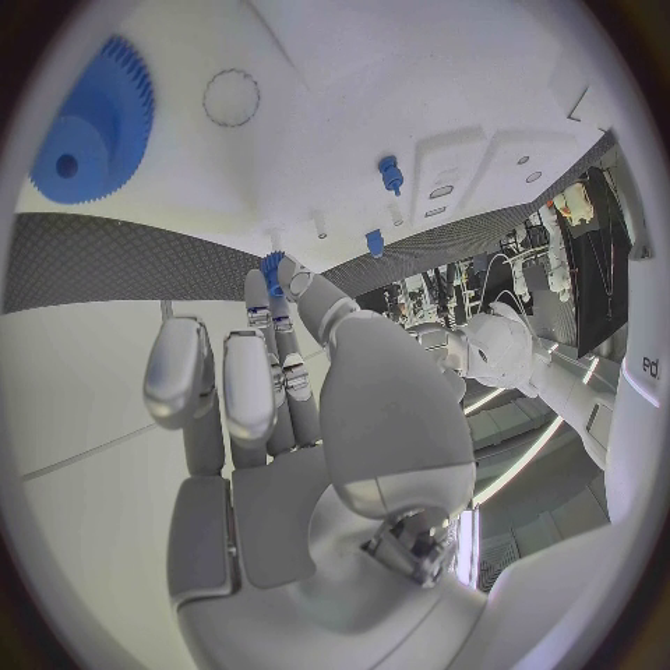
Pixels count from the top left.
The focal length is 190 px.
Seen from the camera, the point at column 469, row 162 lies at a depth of 10.3 cm.
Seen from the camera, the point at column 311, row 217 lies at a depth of 15.5 cm.
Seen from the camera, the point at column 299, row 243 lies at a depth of 19.5 cm.
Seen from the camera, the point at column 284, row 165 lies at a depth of 9.2 cm.
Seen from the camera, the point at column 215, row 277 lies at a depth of 20.6 cm.
